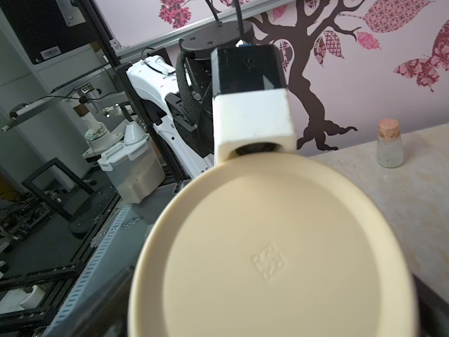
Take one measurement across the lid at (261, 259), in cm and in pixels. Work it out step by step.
True size ~ 7.6 cm
Edge pixels: (138, 259), (404, 259)
Size in pixels = 404 - 138 = 266 px
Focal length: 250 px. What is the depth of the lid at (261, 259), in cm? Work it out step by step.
Depth = focal length * true size / size in pixels = 250 * 7.6 / 266 = 7.1 cm
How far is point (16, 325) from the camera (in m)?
0.593
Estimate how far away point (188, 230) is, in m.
0.080
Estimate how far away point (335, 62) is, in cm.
70.4
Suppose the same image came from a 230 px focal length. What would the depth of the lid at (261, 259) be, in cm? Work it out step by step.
Depth = focal length * true size / size in pixels = 230 * 7.6 / 266 = 6.6 cm
